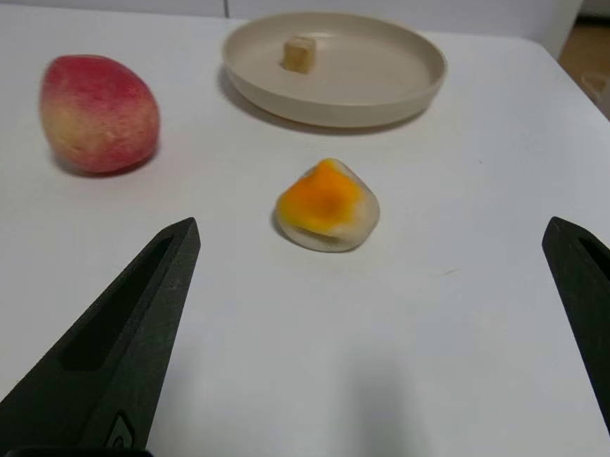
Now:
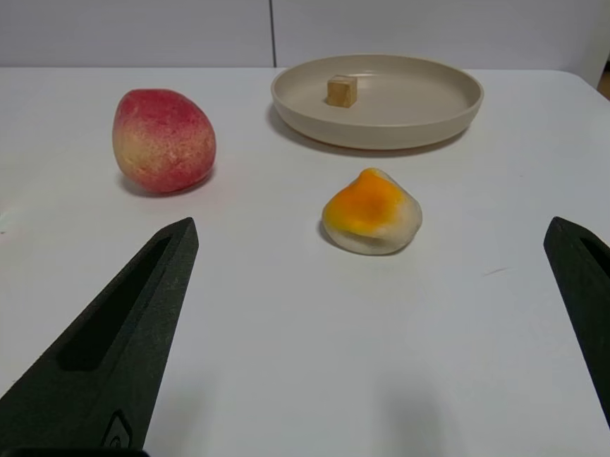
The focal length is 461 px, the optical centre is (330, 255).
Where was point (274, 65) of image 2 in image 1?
[226, 14]
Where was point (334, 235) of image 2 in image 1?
[289, 230]
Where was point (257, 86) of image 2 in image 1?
[206, 41]
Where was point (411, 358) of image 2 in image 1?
[364, 370]
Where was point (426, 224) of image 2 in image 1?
[383, 221]
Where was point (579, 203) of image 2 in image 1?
[540, 198]
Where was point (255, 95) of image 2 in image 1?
[205, 53]
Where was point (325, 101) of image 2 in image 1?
[281, 64]
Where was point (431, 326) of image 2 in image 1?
[386, 334]
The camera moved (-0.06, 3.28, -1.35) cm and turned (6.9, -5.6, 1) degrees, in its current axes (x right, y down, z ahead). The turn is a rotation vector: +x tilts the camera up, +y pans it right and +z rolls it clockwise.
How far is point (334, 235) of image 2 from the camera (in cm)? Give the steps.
Match in image 1: (289, 230)
Lens distortion: small
Without the rotation = (289, 230) rotated by (-6.9, 5.6, -1) degrees = (334, 286)
Parallax in y = 286 − 235 = 51 px
Pixels from centre = 286 − 255 = 31 px
Depth = (focal length × move down − pixels from centre × move ahead) / parallax = (461 × 3.28 − 31 × (-1.35)) / 51 = (1512.08 − (-41.85)) / 51 = 1553.93 / 51 = 30.5 cm
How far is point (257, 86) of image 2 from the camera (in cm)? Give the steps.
Match in image 1: (206, 41)
Lens distortion: small
Without the rotation = (206, 41) rotated by (-6.9, 5.6, -1) degrees = (255, 110)
Parallax in y = 110 − 86 = 24 px
Pixels from centre = 110 − 255 = -145 px
Depth = (focal length × move down − pixels from centre × move ahead) / parallax = (461 × 3.28 − (-145) × (-1.35)) / 24 = (1512.08 − 195.75) / 24 = 1316.33 / 24 = 54.8 cm
